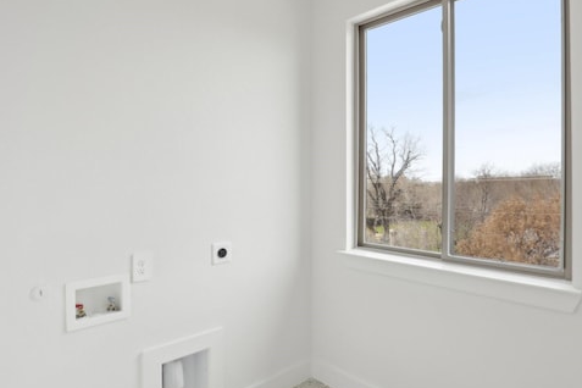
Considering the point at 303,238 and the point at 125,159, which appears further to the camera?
the point at 303,238

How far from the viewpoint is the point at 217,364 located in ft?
6.77

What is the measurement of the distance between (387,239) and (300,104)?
0.96m

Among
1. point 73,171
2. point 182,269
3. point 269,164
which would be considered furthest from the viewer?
point 269,164

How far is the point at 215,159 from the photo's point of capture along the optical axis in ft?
6.67

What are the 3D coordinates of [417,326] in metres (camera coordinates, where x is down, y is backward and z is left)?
(0.65, -1.99, -0.63)

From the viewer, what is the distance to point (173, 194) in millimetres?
1885

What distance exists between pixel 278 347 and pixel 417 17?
2004mm

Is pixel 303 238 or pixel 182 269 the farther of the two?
pixel 303 238

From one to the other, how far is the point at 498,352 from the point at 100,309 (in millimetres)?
1683

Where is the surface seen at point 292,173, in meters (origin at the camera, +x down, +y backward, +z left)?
(-0.12, -2.40, -0.01)

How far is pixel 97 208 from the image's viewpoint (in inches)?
65.4

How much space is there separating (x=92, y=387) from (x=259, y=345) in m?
0.86

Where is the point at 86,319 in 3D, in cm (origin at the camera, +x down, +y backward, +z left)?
(49, -164, 80)

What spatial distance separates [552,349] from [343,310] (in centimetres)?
108

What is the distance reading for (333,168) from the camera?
2.38 m

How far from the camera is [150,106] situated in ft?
5.86

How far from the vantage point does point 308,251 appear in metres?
2.52

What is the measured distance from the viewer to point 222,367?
2090 millimetres

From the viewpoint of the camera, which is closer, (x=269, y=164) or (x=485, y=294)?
(x=485, y=294)

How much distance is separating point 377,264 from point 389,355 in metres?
0.48

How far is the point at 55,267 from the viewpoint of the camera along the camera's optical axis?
61.6 inches

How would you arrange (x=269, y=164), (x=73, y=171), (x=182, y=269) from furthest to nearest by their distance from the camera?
(x=269, y=164)
(x=182, y=269)
(x=73, y=171)
